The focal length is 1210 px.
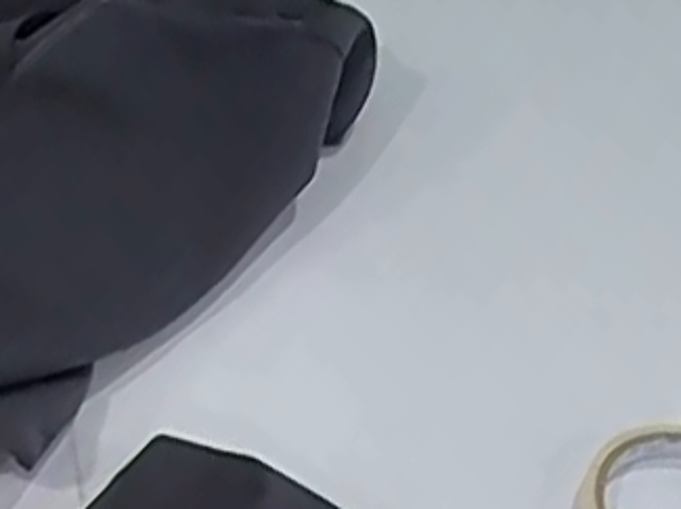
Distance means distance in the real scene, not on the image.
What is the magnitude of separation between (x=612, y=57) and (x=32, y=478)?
98.3 cm

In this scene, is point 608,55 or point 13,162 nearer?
point 13,162

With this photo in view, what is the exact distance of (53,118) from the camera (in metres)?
0.576

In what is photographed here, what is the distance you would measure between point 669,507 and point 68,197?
301 millimetres

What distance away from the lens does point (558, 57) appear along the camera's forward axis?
53.95 inches

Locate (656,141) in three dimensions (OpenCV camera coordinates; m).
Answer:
(0.360, -0.129, 1.365)

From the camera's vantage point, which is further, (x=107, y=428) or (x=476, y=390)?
(x=476, y=390)

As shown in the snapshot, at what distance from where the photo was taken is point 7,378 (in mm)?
505

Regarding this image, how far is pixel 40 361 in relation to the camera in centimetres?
51.7

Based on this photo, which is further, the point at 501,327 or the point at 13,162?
the point at 501,327

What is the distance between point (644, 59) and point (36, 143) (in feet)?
2.872

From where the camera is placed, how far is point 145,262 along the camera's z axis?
55.9 centimetres

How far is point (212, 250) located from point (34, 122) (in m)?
0.103

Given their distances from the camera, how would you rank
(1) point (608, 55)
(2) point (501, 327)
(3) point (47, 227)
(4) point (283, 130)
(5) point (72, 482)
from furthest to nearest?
1. (2) point (501, 327)
2. (1) point (608, 55)
3. (4) point (283, 130)
4. (3) point (47, 227)
5. (5) point (72, 482)

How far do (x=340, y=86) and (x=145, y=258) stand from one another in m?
0.150

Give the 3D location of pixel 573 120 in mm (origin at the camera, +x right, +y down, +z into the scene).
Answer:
(275, -158, 1418)

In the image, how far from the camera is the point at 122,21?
24.23 inches

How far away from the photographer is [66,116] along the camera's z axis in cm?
57.8

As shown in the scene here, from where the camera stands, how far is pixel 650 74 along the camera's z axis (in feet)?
4.285

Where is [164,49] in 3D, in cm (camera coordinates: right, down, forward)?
(-8.8, -10.3, 60.9)

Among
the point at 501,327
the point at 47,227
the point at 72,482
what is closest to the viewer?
the point at 72,482

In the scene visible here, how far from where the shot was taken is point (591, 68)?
1.352 m

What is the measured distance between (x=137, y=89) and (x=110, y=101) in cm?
1.5
